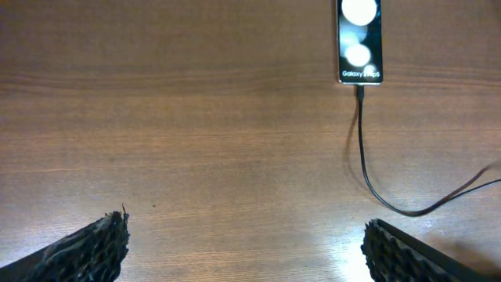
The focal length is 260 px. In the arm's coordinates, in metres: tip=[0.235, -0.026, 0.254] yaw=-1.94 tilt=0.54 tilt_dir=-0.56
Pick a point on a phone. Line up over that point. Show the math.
Phone: at (358, 12)
Where the gripper would land: (229, 179)
Error right in the image ≈ 0.194 m
Error up in the image ≈ 0.253 m
Image right, in the arm's axes = (cos(yaw), sin(yaw)) = (cos(-1.94), sin(-1.94)) = (-0.361, -0.933)
Image up, in the arm's axes = (-sin(yaw), cos(yaw)) = (0.933, -0.361)
Move = error right × image right + error up × image up = 0.194 × (-0.361, -0.933) + 0.253 × (0.933, -0.361) = (0.166, -0.272) m
Goal = tip + move = (0.235, -0.026) + (0.166, -0.272) = (0.401, -0.298) m
Length of the move = √(0.166² + (-0.272)²) = 0.319 m
Lined up before moving (within 0.02 m)? 0.319 ≥ 0.02, so no
